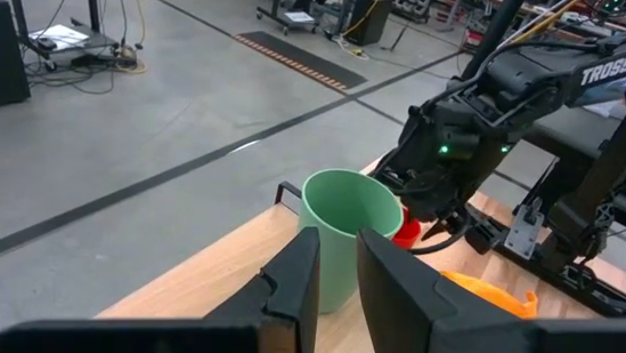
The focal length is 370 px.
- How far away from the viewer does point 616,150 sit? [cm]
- approx. 55.2 centimeters
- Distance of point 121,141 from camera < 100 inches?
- yes
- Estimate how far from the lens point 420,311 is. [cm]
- approx. 6.2 centimeters
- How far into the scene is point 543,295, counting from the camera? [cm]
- approx. 65.6 centimeters
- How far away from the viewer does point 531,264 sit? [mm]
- approx. 695 millimeters
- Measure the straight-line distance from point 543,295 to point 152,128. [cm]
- approx. 214.1 centimeters
